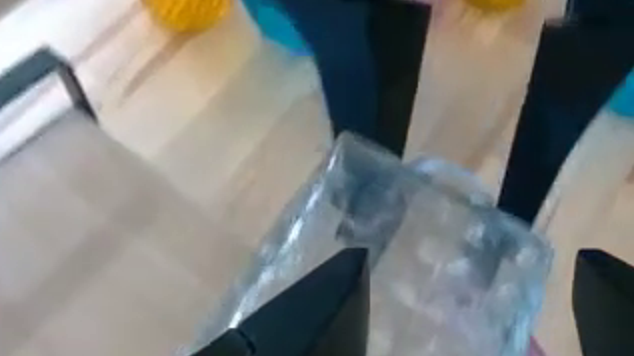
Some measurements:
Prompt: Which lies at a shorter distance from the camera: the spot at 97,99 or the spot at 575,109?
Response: The spot at 575,109.

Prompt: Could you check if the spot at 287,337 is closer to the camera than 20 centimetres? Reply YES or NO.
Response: YES.

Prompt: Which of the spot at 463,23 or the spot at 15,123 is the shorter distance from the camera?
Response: The spot at 15,123.

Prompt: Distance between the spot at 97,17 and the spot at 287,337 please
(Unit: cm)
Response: 46.2 centimetres.

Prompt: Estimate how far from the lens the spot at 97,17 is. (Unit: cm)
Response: 48.9 centimetres.

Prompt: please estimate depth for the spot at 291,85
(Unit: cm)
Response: 46.0 centimetres.

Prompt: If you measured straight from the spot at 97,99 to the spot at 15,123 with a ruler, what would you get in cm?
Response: 22.0 centimetres.

